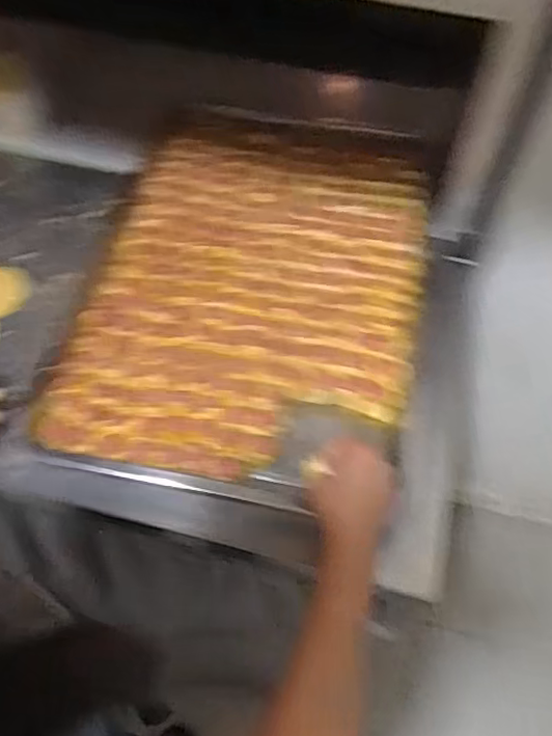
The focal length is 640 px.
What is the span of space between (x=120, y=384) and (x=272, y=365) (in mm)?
162

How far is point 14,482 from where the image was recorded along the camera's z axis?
0.639 m

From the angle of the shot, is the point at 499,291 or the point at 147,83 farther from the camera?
the point at 147,83

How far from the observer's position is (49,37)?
4.371 feet

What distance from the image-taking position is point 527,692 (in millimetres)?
1270

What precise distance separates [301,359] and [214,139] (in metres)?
0.394

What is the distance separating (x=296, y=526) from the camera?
0.627m

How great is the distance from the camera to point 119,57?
50.42 inches

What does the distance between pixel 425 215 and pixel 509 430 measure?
0.611 m

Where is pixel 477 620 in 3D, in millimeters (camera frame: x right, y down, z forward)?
(427, 534, 1344)

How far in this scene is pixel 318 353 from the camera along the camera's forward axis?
706 millimetres

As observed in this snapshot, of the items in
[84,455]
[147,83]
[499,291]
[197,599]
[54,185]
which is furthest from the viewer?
[147,83]

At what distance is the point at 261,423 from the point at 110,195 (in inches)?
16.38

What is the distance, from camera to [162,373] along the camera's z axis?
2.217ft

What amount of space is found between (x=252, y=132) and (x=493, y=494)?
947 millimetres

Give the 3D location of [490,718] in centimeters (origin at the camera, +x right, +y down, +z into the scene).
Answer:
(42.2, 69.1, 124.7)

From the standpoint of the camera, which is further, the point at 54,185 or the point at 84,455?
the point at 54,185

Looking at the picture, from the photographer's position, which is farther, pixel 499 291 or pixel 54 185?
pixel 499 291

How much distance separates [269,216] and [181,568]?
0.448 m

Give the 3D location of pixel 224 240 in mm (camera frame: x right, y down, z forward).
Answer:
(-64, -159, 796)

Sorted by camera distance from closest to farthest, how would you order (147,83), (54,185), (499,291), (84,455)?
(84,455)
(54,185)
(499,291)
(147,83)

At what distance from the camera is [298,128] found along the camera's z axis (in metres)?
0.942

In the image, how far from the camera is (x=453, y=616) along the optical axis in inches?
52.83
